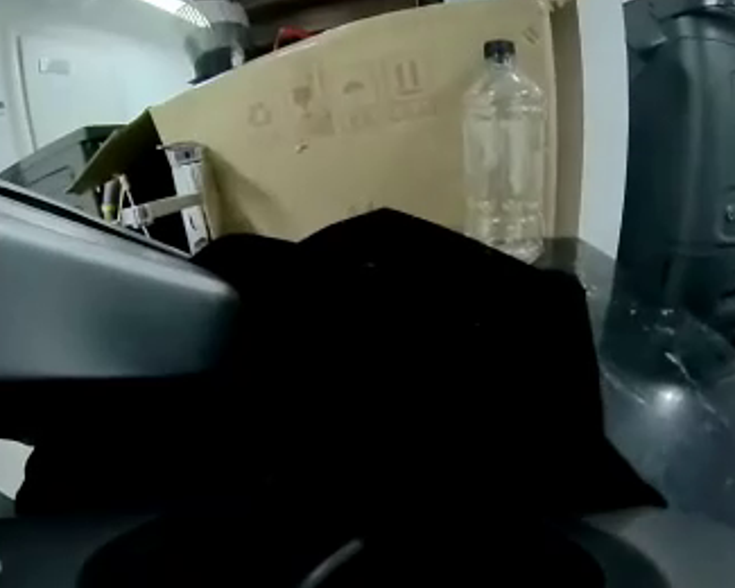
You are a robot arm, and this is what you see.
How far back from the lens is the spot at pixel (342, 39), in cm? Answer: It's roughly 32.5cm from the lens.
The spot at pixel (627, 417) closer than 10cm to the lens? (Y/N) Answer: N
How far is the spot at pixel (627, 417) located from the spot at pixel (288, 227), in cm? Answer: About 42.7cm.
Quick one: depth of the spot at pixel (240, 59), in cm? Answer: Depth: 137.4cm.
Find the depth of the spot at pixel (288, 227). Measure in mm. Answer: It's 460mm away.
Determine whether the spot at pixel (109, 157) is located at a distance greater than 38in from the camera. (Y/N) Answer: N
